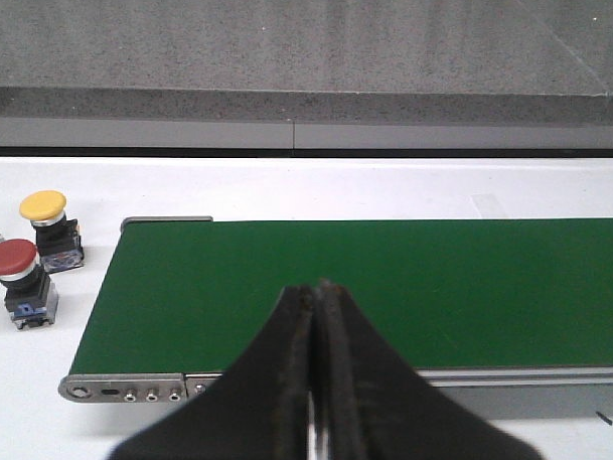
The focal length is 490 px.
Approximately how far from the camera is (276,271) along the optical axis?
0.40m

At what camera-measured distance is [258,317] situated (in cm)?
36.8

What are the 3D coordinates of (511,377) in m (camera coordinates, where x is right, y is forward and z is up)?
(0.141, 0.345, -0.101)

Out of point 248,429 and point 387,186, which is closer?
point 248,429

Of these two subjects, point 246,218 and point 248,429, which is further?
point 246,218

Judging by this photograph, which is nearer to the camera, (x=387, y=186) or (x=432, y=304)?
(x=432, y=304)

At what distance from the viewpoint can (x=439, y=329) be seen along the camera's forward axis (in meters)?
0.36

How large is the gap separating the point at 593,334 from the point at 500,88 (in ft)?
1.09

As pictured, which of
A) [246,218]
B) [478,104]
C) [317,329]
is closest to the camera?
[317,329]

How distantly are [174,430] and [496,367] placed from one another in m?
0.32

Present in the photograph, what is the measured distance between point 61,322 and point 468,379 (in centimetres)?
33.9

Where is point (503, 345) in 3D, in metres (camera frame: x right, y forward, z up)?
(0.139, 0.353, -0.081)

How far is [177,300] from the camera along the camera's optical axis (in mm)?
377

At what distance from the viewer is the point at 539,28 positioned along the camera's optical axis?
737 mm

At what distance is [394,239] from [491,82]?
11.58 inches

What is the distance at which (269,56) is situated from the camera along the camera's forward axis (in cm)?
63.2

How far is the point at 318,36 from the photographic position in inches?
26.97

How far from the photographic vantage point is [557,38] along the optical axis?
0.71 metres

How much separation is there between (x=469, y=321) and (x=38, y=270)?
34.8 cm

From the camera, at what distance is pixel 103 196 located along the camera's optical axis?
0.57m

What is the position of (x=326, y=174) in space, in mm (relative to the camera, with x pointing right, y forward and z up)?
(25, 610, 69)

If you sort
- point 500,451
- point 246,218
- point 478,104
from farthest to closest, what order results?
1. point 478,104
2. point 246,218
3. point 500,451

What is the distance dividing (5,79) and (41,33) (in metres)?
0.13
